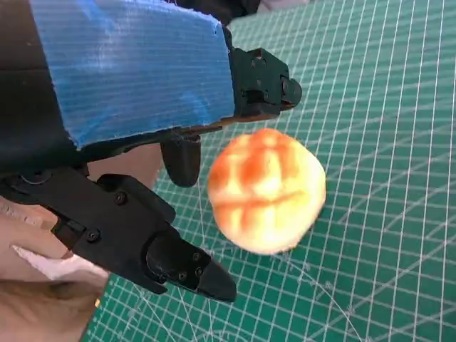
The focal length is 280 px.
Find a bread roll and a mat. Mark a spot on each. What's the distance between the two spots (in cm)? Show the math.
Bread roll: at (267, 189), depth ~ 15.5 cm
Mat: at (384, 142), depth ~ 18.2 cm
Gap in the image plane ~ 8.6 cm
Depth gap = 18.2 - 15.5 = 2.7 cm
Straight-line distance = sqrt(gap in the image plane**2 + depth gap**2) = sqrt(8.6**2 + 2.7**2) = 9.0 cm
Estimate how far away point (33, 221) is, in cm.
57.4
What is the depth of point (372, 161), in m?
0.180
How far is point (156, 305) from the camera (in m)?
0.202
